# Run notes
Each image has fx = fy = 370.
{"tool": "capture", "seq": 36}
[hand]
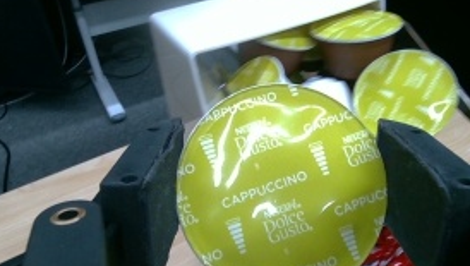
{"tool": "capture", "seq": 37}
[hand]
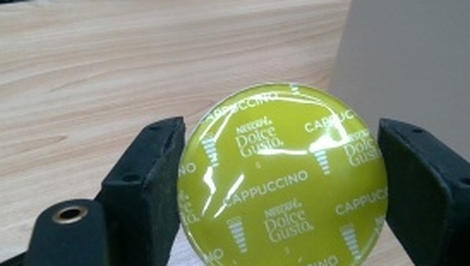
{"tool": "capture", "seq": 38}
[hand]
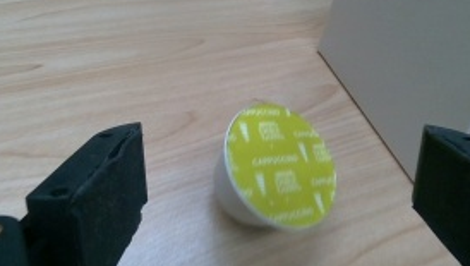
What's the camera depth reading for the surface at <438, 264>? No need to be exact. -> About 16 centimetres.
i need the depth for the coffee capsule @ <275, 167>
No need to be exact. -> About 15 centimetres.
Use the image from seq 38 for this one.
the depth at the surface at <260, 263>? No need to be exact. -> About 16 centimetres.
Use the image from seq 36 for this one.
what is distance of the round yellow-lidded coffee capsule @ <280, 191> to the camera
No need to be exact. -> About 8 centimetres.
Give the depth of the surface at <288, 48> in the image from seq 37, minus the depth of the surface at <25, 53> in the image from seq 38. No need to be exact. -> 9 centimetres.
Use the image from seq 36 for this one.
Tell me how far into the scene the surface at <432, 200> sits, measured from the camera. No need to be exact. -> About 7 centimetres.
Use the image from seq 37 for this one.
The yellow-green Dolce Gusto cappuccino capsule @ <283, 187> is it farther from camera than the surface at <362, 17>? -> No.
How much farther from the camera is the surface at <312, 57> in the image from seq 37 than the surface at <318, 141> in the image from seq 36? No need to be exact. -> 21 centimetres.
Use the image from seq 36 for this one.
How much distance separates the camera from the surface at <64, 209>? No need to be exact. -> About 7 centimetres.
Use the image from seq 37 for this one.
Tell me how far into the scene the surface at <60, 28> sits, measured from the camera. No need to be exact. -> About 31 centimetres.
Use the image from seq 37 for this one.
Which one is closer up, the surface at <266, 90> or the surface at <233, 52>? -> The surface at <266, 90>.
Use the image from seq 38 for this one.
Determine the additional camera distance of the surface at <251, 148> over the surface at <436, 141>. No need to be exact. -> About 6 centimetres.
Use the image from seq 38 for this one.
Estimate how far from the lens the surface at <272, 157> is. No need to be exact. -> About 15 centimetres.
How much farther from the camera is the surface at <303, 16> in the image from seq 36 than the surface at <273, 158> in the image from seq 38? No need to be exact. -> 7 centimetres.
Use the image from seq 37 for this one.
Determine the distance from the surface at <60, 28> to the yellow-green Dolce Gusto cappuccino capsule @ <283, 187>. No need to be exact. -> About 30 centimetres.
